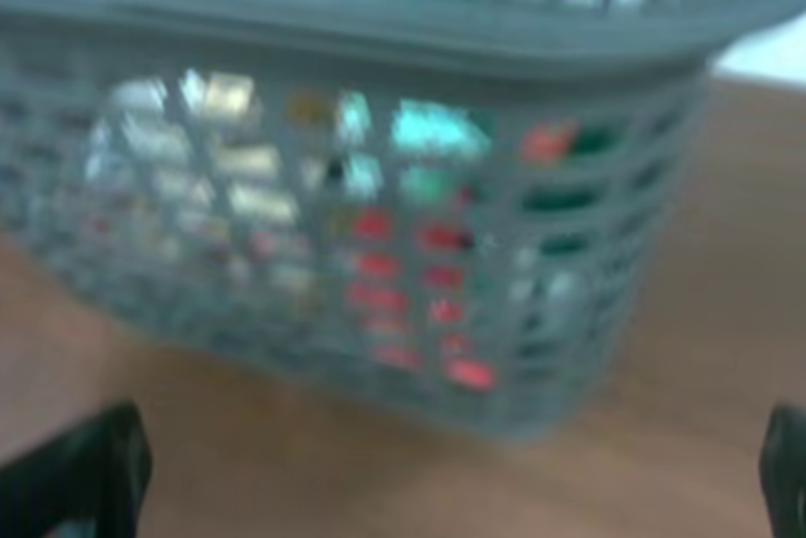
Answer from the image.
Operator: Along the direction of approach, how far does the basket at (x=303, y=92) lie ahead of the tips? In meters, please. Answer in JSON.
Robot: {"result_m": 0.102}
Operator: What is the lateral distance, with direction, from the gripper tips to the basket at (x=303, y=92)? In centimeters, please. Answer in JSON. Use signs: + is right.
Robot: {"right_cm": -4.5}
